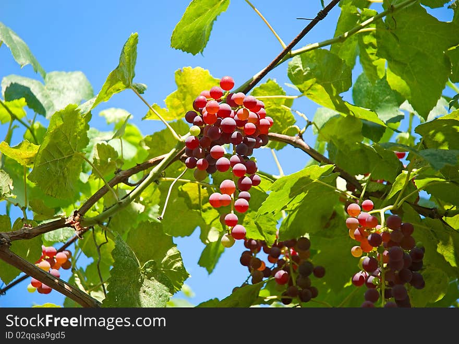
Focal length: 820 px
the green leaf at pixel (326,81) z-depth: 35.3 inches
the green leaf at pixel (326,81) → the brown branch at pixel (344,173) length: 4.1 inches
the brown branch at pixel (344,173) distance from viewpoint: 34.9 inches
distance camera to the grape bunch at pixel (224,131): 31.0 inches
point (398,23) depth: 34.8 inches
